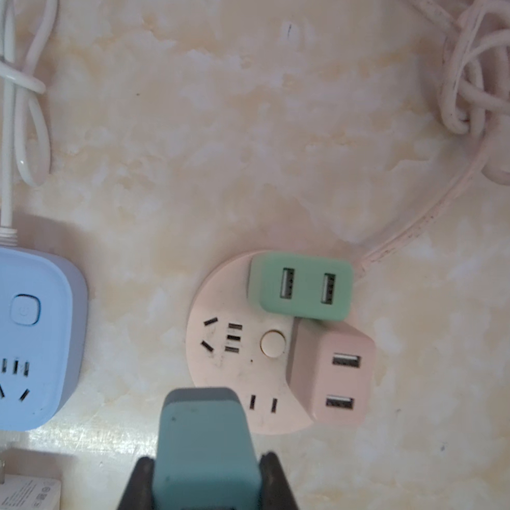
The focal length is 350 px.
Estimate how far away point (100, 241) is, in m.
0.22
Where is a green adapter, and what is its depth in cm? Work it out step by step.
Location: (301, 288)
Edge pixels: (295, 316), (304, 254)
Apparent span = √((304 - 295)² + (316 - 254)²) = 63 px
Real span ≈ 2.5 cm
Distance from the camera = focal length × real span / apparent span = 350 × 2.5 / 63 = 13.9 cm
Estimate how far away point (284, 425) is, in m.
0.20
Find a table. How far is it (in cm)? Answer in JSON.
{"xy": [248, 127], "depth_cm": 21.9}
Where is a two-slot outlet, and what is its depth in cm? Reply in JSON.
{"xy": [263, 403], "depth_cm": 20.1}
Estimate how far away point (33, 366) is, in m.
0.20
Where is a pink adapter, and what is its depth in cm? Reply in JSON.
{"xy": [335, 379], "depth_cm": 15.4}
